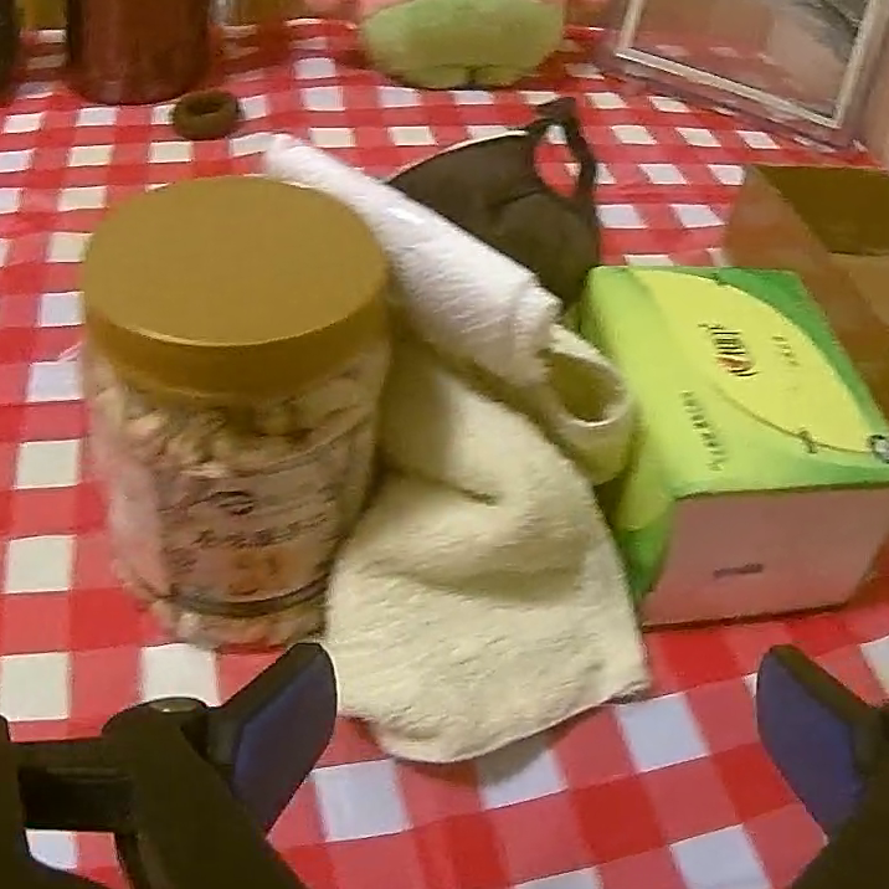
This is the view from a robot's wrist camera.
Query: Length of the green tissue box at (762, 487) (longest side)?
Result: 14.0 centimeters
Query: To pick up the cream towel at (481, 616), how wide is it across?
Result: 9.2 centimeters
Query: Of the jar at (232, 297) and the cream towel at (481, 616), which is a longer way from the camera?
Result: the cream towel
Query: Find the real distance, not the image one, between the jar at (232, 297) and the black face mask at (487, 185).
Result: 12.5 centimeters
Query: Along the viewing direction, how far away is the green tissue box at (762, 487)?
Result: 29.2 centimeters
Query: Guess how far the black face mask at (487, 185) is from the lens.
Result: 33.2 centimeters
